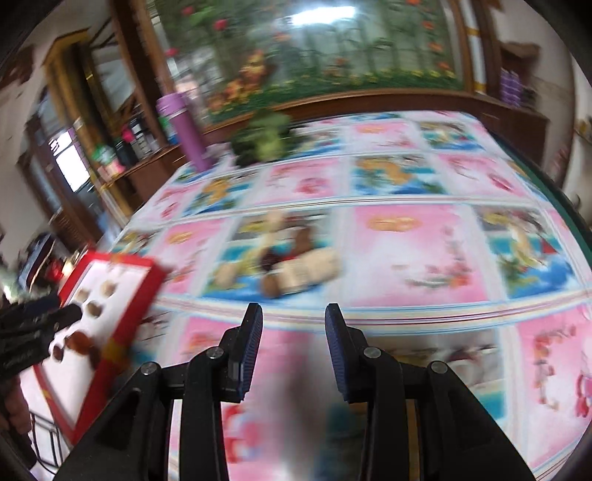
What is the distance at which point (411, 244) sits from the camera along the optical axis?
192mm

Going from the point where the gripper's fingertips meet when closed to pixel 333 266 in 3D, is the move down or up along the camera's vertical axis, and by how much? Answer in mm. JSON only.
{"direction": "up", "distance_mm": 24}

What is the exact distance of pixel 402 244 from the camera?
0.641 feet

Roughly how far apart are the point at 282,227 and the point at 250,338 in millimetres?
180

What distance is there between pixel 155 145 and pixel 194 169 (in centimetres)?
129.3

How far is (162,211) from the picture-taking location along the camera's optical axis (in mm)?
409

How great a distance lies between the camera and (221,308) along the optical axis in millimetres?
199

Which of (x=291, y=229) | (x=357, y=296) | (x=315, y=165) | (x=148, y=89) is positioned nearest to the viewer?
(x=357, y=296)

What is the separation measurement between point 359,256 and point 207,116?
1468 millimetres

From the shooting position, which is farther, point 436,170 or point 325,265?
point 436,170

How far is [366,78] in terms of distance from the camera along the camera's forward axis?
3.037ft

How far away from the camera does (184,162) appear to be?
4.389ft

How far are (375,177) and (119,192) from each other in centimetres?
219.2

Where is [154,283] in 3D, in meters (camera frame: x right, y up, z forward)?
(-0.164, -0.039, 0.232)

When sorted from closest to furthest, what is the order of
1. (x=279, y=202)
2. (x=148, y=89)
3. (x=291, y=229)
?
(x=291, y=229), (x=279, y=202), (x=148, y=89)

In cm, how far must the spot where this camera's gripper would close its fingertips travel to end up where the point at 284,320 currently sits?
5.0

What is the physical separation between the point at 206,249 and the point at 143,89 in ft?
5.27

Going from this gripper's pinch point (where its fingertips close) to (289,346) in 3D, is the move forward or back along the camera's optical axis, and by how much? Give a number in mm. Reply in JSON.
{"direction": "forward", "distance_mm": 28}

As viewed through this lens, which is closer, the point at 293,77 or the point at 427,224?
the point at 427,224

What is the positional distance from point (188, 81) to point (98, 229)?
298.5 cm

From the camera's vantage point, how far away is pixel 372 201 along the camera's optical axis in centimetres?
25.0

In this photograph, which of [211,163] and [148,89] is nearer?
[211,163]

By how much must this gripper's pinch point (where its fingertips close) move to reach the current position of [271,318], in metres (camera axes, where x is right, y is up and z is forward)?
(-0.019, -0.019, 0.050)

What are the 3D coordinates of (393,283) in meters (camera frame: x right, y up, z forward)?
(0.081, -0.027, 0.170)

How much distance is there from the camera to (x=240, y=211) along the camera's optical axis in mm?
310

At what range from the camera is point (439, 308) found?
0.14 metres

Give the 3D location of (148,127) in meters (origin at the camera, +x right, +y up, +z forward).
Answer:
(-1.160, 0.986, 1.364)
